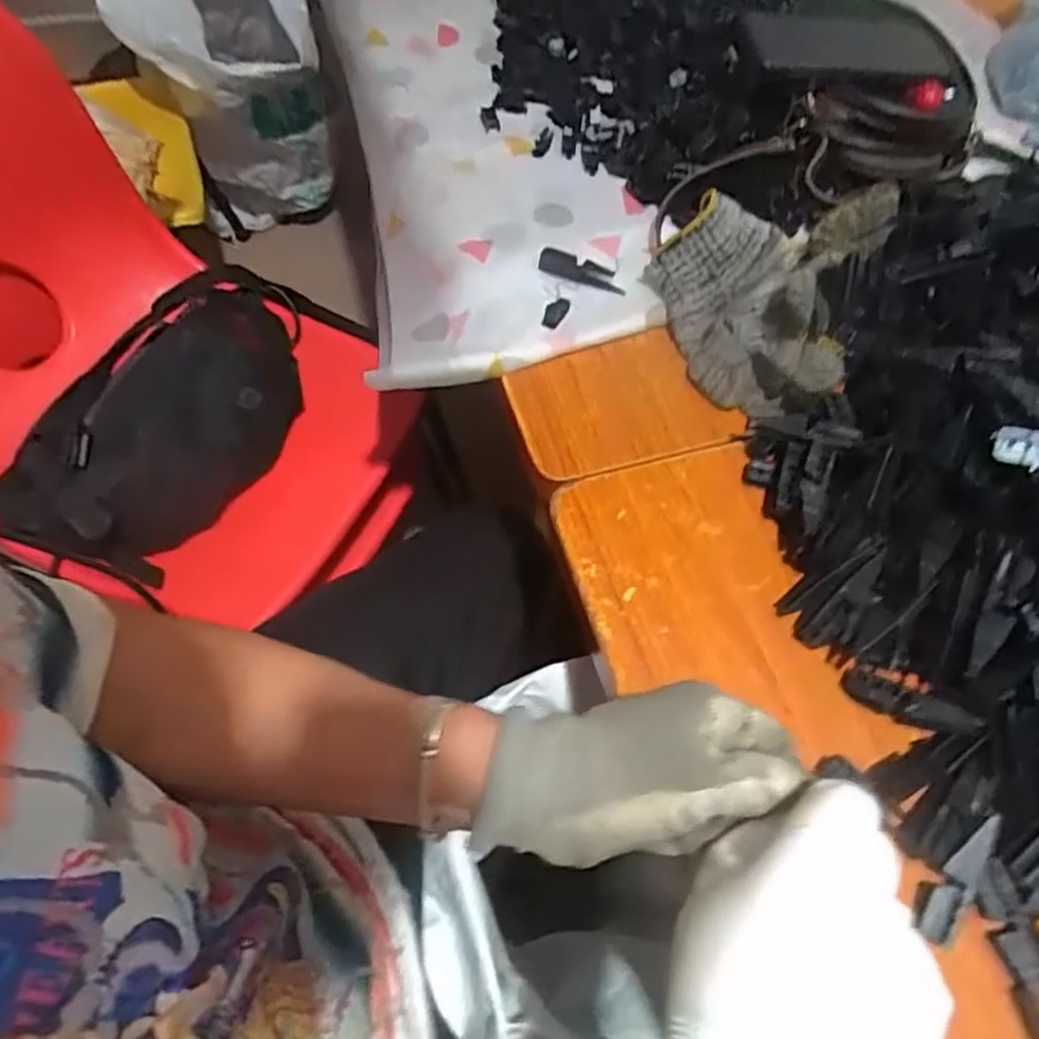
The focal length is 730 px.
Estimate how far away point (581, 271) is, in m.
0.53
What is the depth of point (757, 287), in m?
0.49
